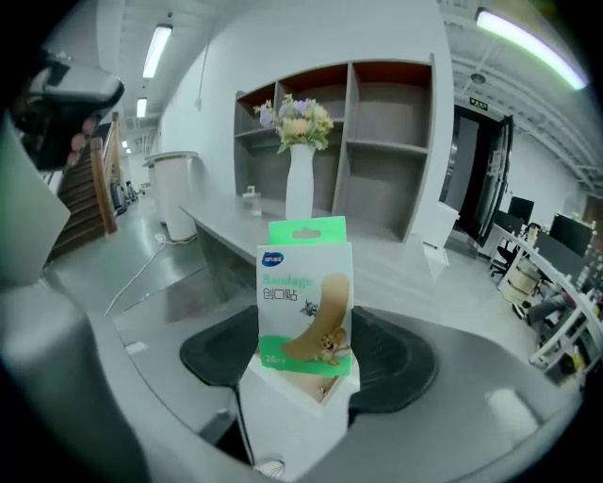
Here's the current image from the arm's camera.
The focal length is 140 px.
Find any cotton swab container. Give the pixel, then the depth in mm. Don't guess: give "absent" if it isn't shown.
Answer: absent
How far does the box at (304, 300) lie from the point of view of this shot? Don't guess: give "absent" if it isn't shown.
Answer: about 87 mm
